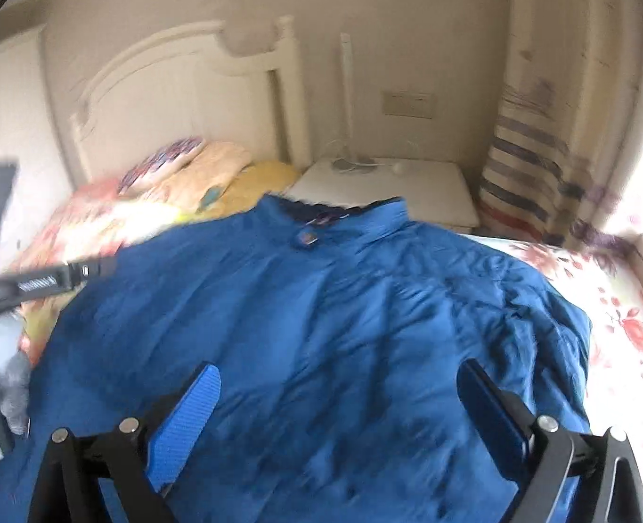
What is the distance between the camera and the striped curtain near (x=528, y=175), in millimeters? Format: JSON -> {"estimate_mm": 567}
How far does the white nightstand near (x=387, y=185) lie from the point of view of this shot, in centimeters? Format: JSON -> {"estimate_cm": 81.0}
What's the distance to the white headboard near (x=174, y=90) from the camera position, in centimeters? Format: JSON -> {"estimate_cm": 97.7}
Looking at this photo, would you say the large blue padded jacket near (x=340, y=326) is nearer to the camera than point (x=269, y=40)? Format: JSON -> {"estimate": true}
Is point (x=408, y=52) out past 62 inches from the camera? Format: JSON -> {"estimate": false}
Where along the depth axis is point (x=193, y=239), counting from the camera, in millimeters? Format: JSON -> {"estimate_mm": 355}
